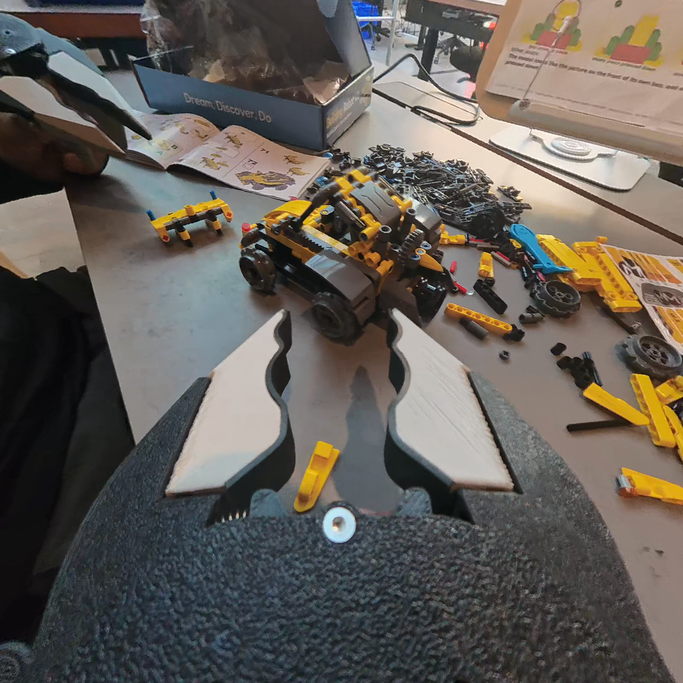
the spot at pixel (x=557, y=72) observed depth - 36.4 cm.
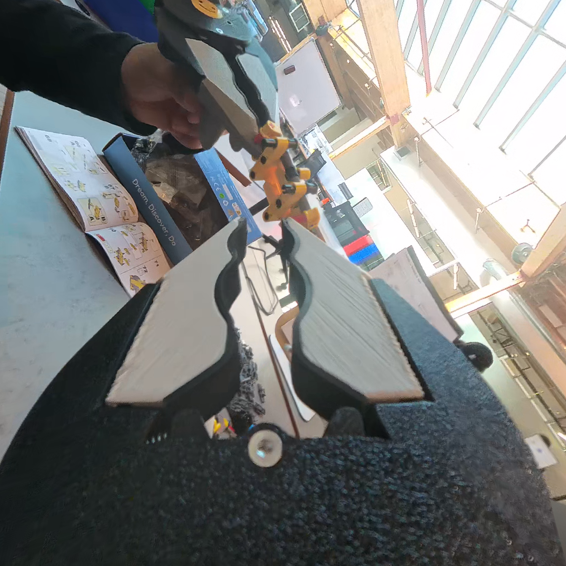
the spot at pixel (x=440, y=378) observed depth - 7.2 cm.
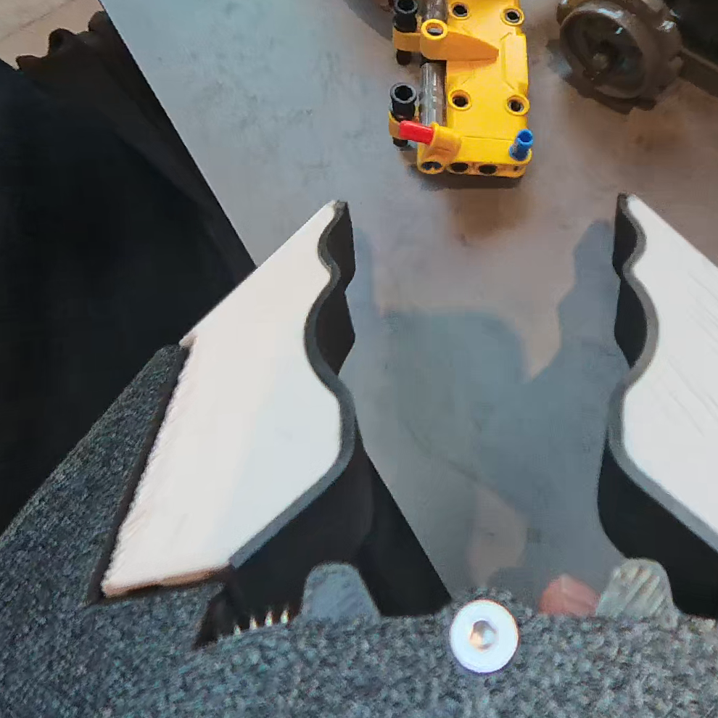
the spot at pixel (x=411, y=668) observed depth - 5.5 cm.
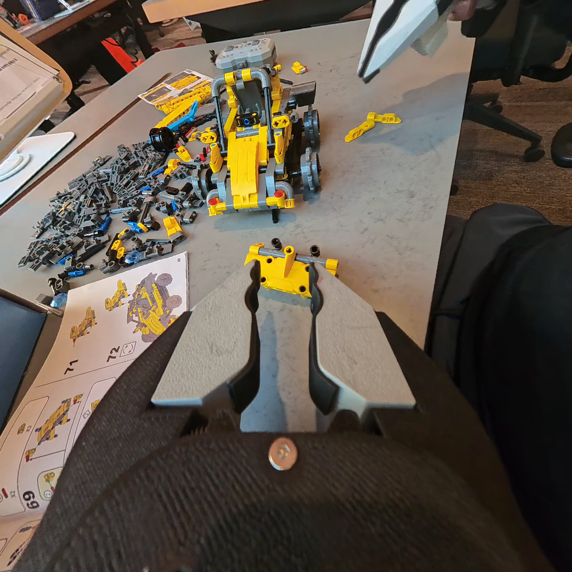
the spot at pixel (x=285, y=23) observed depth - 55.1 cm.
